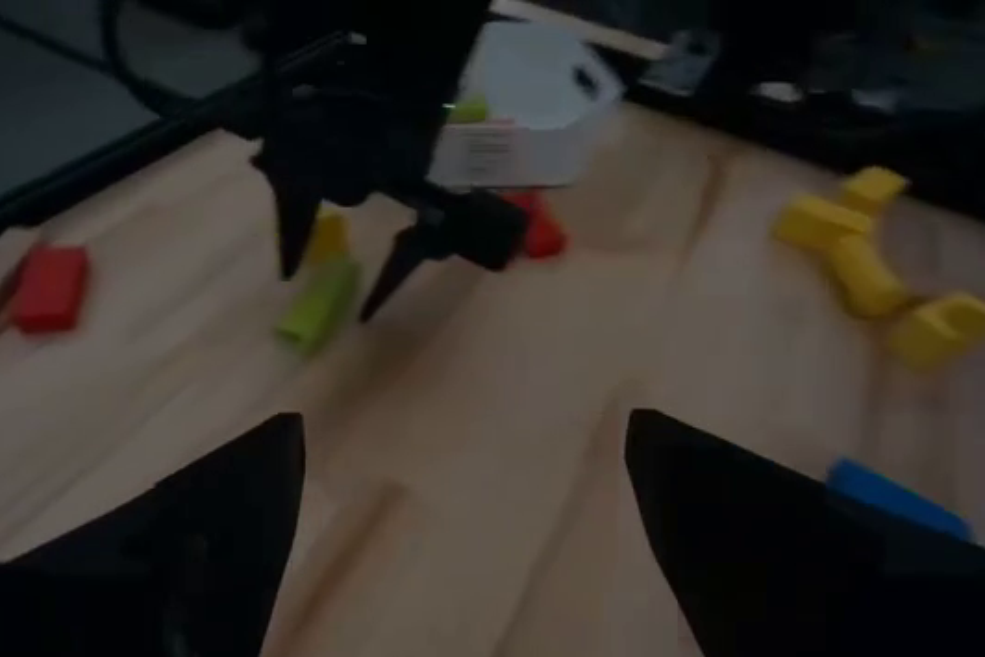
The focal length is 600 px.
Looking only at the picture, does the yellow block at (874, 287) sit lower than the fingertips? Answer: no
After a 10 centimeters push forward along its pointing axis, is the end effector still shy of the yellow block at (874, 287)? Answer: yes
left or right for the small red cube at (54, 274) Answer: left
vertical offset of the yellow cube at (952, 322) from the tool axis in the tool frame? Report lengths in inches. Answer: down: 3
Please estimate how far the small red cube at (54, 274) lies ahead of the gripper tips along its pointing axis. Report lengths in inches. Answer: 10
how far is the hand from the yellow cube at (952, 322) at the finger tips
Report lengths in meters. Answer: 0.45
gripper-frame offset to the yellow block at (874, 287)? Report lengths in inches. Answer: right: 12, down: 2, forward: 12
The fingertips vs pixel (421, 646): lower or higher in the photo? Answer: higher
